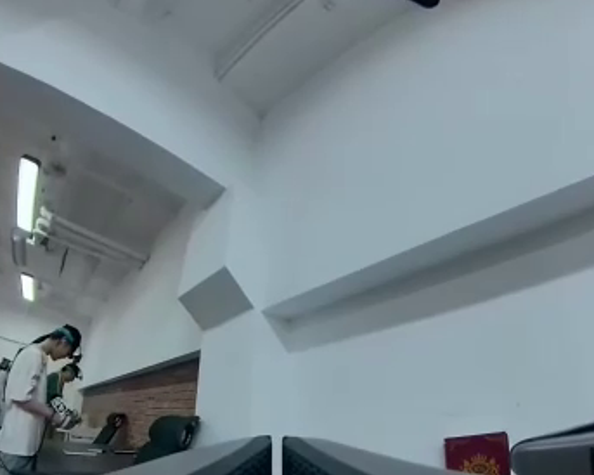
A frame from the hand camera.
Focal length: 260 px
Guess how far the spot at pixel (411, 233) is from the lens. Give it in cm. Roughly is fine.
Close to 74 centimetres.
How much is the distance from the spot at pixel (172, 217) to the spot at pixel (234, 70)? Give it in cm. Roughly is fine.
I get 161 centimetres.
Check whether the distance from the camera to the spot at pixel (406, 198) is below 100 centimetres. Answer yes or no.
Yes
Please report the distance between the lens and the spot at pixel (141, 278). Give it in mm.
It's about 2758 millimetres away.
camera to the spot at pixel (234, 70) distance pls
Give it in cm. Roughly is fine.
186 centimetres, roughly.
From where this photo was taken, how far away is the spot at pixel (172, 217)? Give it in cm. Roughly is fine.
Roughly 274 centimetres.
